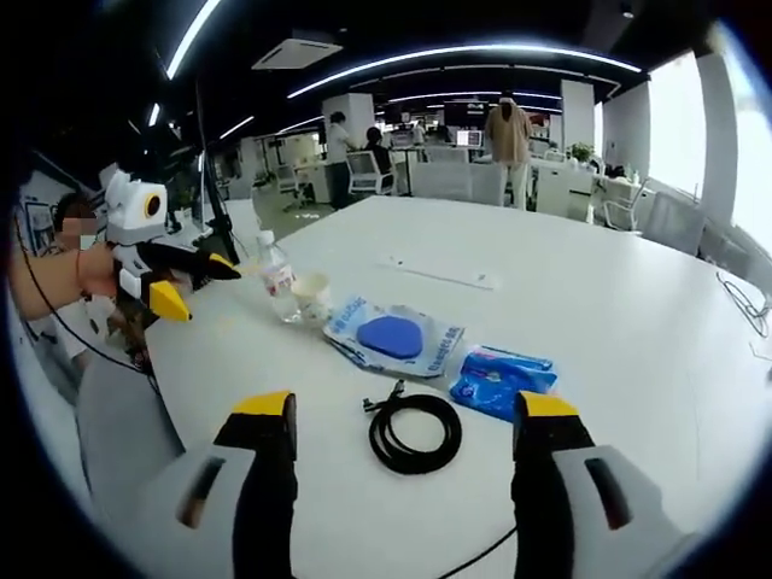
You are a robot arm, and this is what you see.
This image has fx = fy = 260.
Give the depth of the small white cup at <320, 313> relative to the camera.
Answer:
41.3 cm
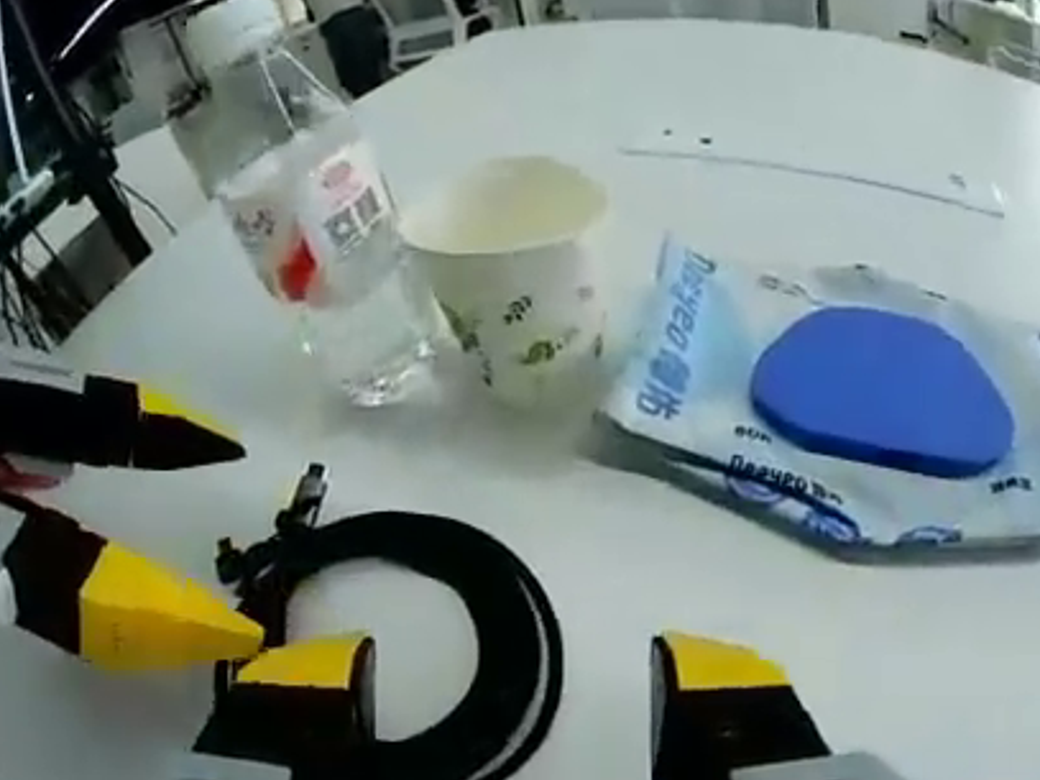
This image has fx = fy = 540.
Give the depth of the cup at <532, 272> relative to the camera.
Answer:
15.6 cm
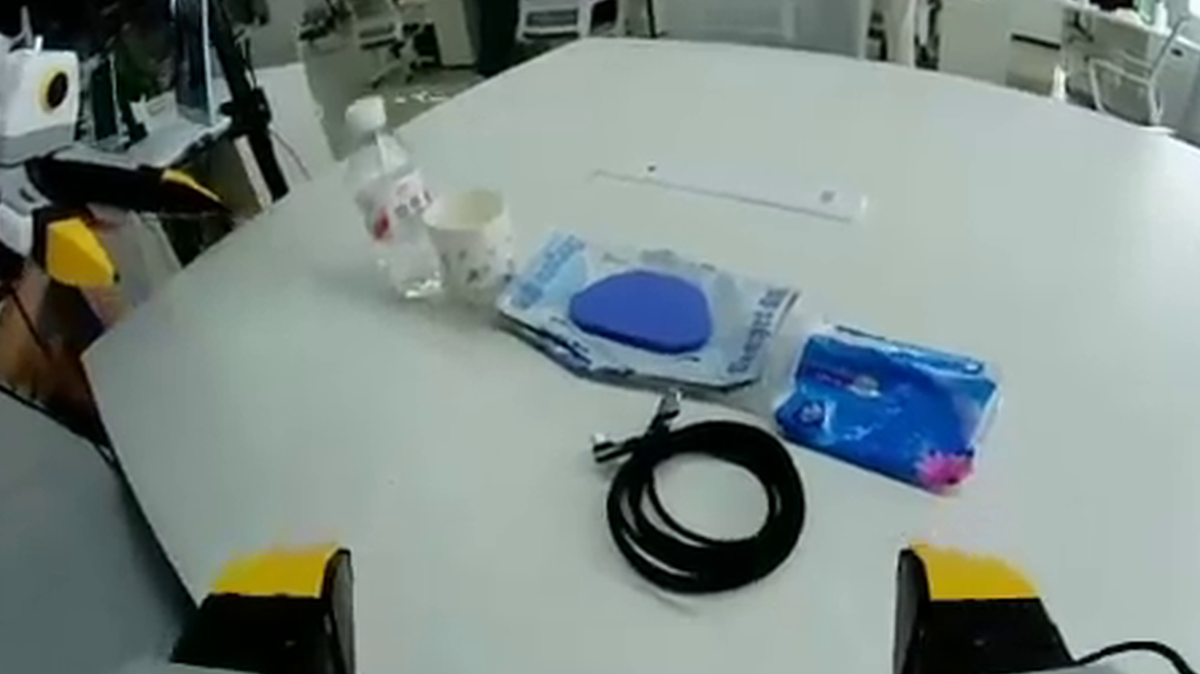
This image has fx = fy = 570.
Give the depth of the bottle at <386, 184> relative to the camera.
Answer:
42.3 cm
